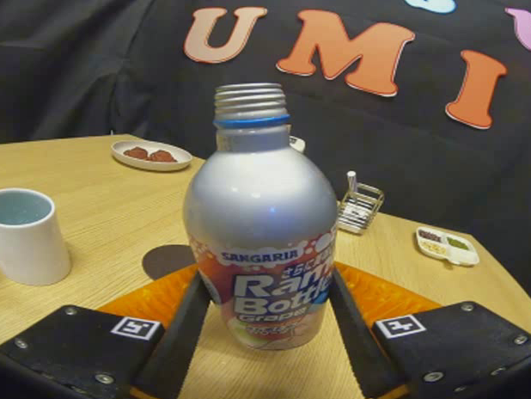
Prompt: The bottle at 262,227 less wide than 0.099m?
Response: Yes

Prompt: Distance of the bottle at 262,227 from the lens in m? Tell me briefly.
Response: Maybe 0.09m.

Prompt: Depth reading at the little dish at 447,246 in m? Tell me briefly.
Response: 0.49m, roughly.

